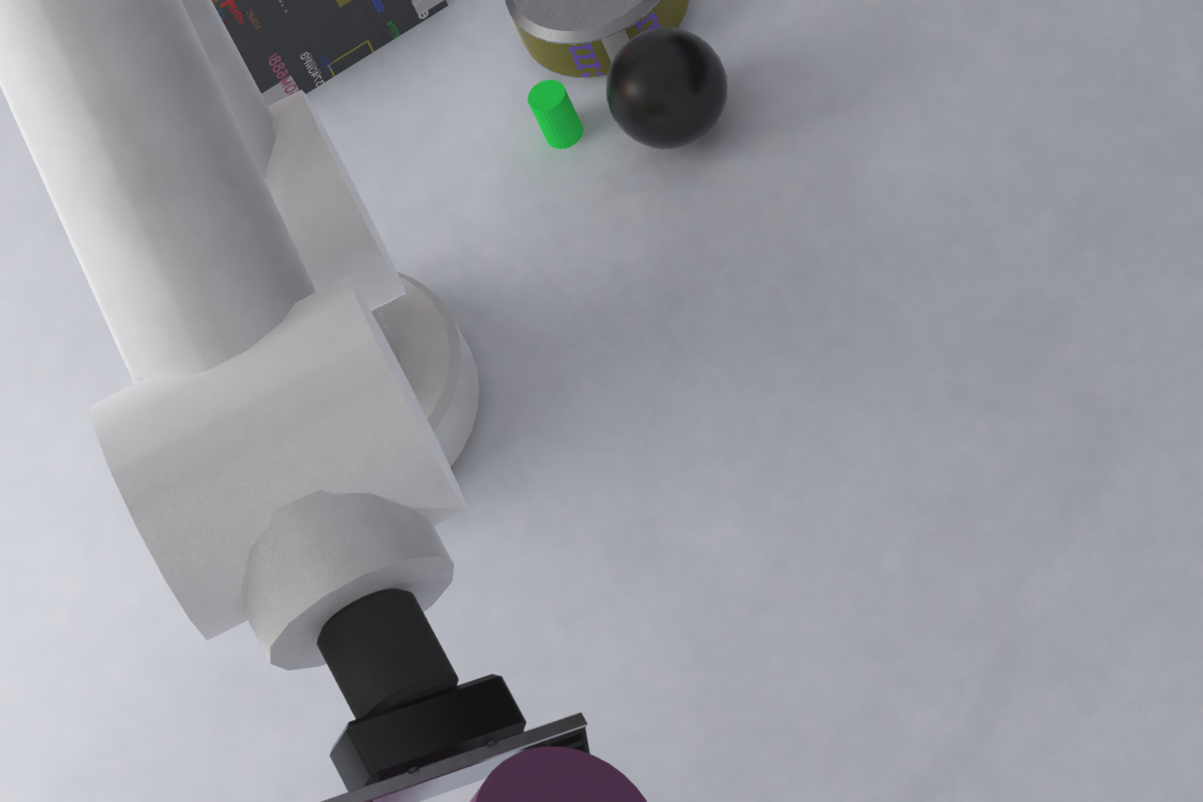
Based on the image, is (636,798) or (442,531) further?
(442,531)

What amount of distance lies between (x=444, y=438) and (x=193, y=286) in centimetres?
33.5

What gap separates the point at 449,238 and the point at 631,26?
13.1cm

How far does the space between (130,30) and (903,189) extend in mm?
456

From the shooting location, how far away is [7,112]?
2.075 m

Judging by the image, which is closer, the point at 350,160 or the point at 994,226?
the point at 994,226

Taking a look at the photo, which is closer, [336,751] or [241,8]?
[336,751]

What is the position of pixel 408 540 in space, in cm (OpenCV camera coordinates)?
(-7.1, 5.1, 150.9)

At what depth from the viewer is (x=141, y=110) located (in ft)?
5.073

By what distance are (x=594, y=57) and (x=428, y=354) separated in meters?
0.186

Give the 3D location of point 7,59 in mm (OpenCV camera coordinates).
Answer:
(-226, -130, 1570)

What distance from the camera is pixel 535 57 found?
1.983 m

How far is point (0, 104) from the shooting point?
6.821 feet

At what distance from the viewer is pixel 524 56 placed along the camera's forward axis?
1.996 meters

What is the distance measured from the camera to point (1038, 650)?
1.724 meters

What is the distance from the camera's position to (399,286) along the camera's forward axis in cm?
177.7

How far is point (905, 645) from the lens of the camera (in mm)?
1744
